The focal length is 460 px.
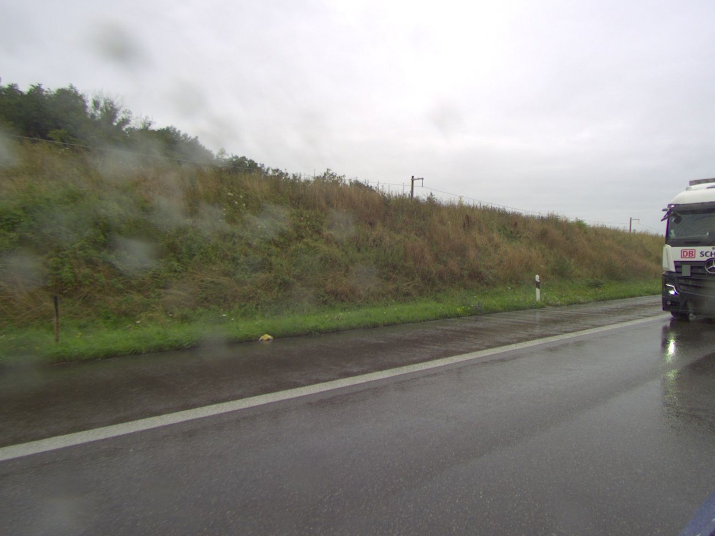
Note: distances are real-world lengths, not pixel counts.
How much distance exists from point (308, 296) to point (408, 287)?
14.1ft

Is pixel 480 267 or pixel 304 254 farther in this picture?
pixel 480 267

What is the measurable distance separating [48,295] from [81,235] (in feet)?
5.80

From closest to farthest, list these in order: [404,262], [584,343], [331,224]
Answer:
1. [584,343]
2. [404,262]
3. [331,224]

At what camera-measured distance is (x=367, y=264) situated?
1630 cm

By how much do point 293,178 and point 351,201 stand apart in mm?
2897

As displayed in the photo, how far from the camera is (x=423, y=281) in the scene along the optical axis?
684 inches

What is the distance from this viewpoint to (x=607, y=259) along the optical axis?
2877cm

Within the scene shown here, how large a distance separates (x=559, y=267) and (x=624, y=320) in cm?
1357

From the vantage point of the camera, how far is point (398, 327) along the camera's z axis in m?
11.5

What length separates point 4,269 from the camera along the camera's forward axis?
9905 millimetres

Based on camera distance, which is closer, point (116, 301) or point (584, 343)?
point (584, 343)

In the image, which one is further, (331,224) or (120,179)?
(331,224)

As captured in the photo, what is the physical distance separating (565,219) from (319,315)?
1179 inches

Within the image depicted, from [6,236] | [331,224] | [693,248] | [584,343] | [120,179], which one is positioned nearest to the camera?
[584,343]

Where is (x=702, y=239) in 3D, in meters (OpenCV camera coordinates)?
(8.91, -0.72, 11.75)

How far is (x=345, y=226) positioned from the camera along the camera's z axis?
62.5 ft

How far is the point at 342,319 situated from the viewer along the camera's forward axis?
10.6 metres

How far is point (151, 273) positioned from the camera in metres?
11.7

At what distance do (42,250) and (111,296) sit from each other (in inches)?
75.7

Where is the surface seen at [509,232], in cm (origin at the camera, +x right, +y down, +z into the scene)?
(869, -197, 2620)

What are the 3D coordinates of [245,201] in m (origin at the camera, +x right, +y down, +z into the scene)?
(-4.09, -2.37, 16.86)

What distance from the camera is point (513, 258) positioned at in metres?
22.8
